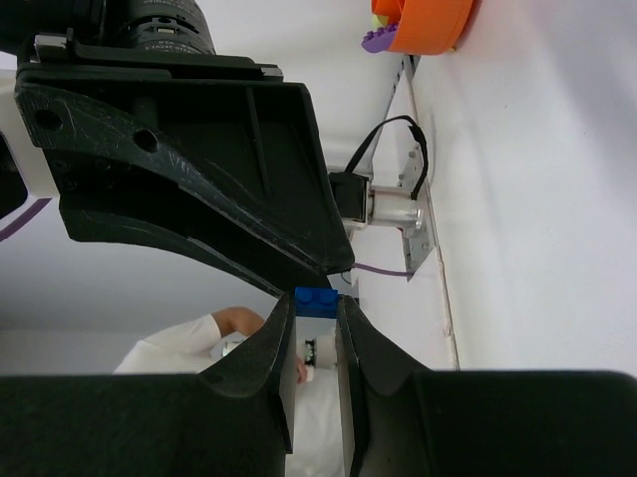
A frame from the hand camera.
Between the spot at pixel 321,350 and the spot at pixel 333,313, the one that lies farther from the camera is the spot at pixel 321,350.
Between the spot at pixel 94,201 and the spot at pixel 101,287, the one that lies farther from the camera is the spot at pixel 101,287.
Between the spot at pixel 357,156 and the spot at pixel 411,60, the one that lies farther from the camera is the spot at pixel 411,60.
The spot at pixel 279,292 has a depth from the camera of 15 centimetres.
distance from the spot at pixel 333,313 to the spot at pixel 321,350 is roughly 115 centimetres
